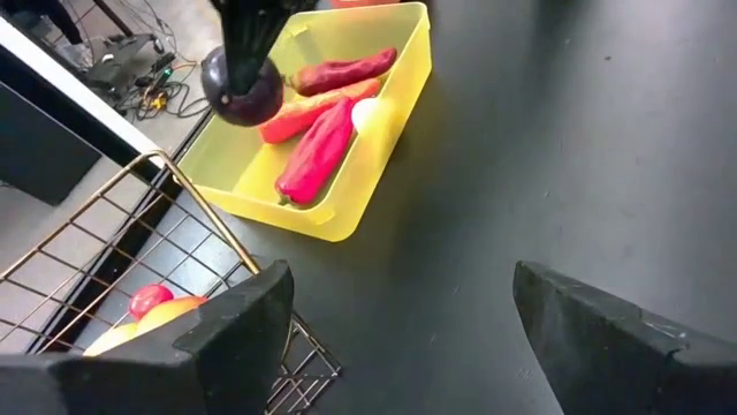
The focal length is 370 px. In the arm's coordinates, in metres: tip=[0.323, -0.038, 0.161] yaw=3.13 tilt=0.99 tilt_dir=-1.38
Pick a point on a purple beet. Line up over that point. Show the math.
Purple beet: pixel (247, 110)
Spot straight below the gripper: (463, 383)
Gap right in the image: about -0.132 m
Gap up in the image: about 0.187 m
Image right, in the arm's axes = (cos(yaw), sin(yaw)) = (cos(3.13), sin(3.13)) = (-1.000, 0.012)
Image up, in the arm's axes = (-sin(yaw), cos(yaw)) = (-0.012, -1.000)
Move = gap right * image right + gap up * image up = -0.132 * (-1.000, 0.012) + 0.187 * (-0.012, -1.000) = (0.130, -0.189) m
New position = tip + move = (0.323, -0.038) + (0.130, -0.189) = (0.453, -0.227) m
Distance to move = sqrt(0.130^2 + (-0.189)^2) = 0.229 m
Lined up to begin with (within 0.02 m)? 0.229 >= 0.02, so no
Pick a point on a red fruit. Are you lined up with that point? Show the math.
Red fruit: pixel (154, 294)
Spot straight below the gripper: (463, 383)
Gap right in the image: about -0.239 m
Gap up in the image: about 0.072 m
Image right, in the arm's axes = (cos(yaw), sin(yaw)) = (cos(3.13), sin(3.13)) = (-1.000, 0.012)
Image up, in the arm's axes = (-sin(yaw), cos(yaw)) = (-0.012, -1.000)
Move = gap right * image right + gap up * image up = -0.239 * (-1.000, 0.012) + 0.072 * (-0.012, -1.000) = (0.238, -0.075) m
New position = tip + move = (0.323, -0.038) + (0.238, -0.075) = (0.561, -0.113) m
Distance to move = sqrt(0.238^2 + (-0.075)^2) = 0.250 m
Lined up (within 0.02 m)? 0.250 >= 0.02, so no
